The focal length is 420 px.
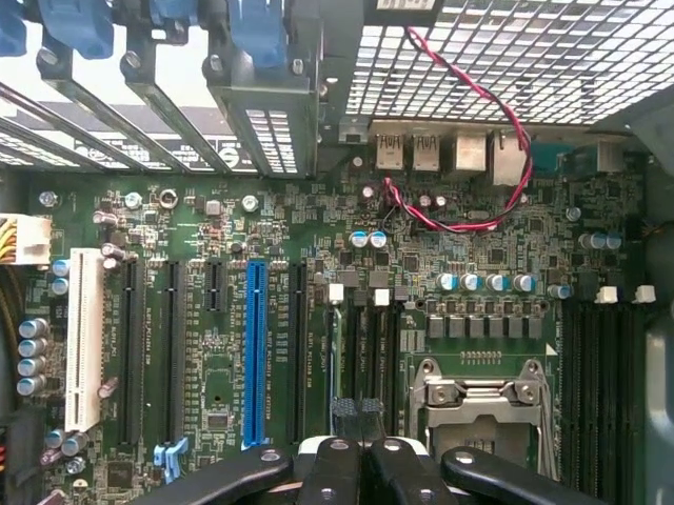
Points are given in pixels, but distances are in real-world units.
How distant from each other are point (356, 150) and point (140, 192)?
11.2 cm

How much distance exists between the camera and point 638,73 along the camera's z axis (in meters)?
0.134

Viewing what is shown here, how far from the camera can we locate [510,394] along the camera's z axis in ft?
0.706

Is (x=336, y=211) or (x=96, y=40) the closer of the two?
(x=96, y=40)

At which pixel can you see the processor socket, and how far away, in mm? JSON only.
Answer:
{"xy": [479, 406], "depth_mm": 209}

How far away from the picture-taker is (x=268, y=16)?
9.2 cm

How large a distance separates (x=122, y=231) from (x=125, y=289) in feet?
0.103

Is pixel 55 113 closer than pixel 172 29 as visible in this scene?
No

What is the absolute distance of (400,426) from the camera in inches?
8.36

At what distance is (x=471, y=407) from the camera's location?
20.9 centimetres

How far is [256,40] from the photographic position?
9.5 centimetres

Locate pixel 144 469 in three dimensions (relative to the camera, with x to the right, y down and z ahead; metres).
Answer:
(-0.096, 0.107, 0.207)

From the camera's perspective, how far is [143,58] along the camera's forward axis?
0.338 ft

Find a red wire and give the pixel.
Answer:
(487, 224)

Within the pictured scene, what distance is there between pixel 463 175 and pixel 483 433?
13.3 centimetres

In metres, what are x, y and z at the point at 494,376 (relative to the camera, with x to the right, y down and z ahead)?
(0.084, 0.063, 0.218)

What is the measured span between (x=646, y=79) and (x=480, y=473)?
0.460 feet

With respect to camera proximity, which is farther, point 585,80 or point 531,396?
point 531,396

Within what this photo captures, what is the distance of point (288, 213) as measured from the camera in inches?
8.43
